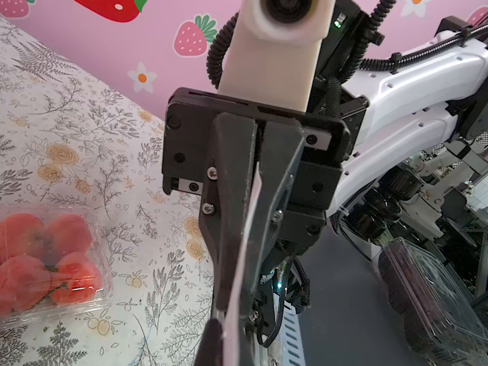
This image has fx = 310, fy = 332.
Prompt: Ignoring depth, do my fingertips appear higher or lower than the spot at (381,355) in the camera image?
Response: The fingertips are higher in the camera image.

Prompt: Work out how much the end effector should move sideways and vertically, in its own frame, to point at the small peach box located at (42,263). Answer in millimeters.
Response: It's 146 mm left and 99 mm down.

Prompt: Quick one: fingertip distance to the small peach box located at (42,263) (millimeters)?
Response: It measures 215 mm.

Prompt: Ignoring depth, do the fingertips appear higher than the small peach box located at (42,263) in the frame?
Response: No.

